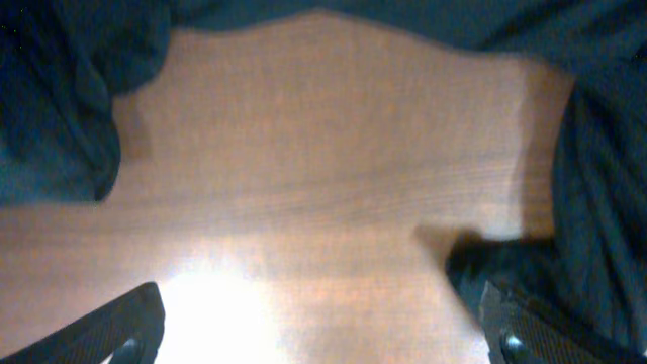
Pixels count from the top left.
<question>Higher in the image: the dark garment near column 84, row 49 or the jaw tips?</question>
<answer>The dark garment near column 84, row 49.</answer>
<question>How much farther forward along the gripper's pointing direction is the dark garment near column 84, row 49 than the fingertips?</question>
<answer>23.7 centimetres.</answer>
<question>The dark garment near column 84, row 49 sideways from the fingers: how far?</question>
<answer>Left by 21.1 centimetres.</answer>
